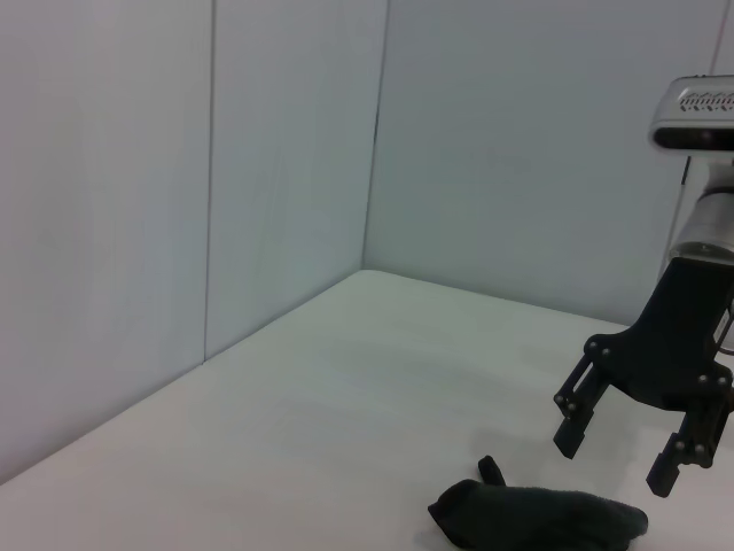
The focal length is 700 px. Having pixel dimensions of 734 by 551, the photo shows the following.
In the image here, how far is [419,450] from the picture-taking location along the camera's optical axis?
576 millimetres

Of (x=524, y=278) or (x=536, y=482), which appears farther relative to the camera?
(x=524, y=278)

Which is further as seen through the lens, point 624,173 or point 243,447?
point 624,173

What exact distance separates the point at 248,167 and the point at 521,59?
392mm

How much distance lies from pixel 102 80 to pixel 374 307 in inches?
18.33

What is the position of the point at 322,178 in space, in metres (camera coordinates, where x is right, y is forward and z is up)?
(-0.044, 0.832, 0.119)

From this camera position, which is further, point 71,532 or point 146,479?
point 146,479

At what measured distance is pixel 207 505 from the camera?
48.5cm

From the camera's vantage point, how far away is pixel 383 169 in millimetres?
967

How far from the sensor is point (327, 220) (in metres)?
0.873

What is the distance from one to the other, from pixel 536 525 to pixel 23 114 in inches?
16.52

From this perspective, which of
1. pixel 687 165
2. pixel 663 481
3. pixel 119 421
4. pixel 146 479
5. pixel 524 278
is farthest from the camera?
pixel 524 278

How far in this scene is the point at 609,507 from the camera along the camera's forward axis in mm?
470

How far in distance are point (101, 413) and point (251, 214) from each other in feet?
0.795

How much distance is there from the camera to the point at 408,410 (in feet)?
2.088

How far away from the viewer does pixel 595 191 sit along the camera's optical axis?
870mm

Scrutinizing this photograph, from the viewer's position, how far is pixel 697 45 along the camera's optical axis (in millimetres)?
789

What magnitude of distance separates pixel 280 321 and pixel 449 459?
0.979 ft

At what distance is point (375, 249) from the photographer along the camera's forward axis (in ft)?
3.297

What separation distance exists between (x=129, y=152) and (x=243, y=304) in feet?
0.798

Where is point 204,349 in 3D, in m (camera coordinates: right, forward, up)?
(-0.151, 0.681, -0.069)

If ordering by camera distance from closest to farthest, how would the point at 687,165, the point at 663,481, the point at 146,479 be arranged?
the point at 663,481 → the point at 146,479 → the point at 687,165

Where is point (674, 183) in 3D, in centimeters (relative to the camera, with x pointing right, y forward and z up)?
(37.3, 83.5, 11.3)
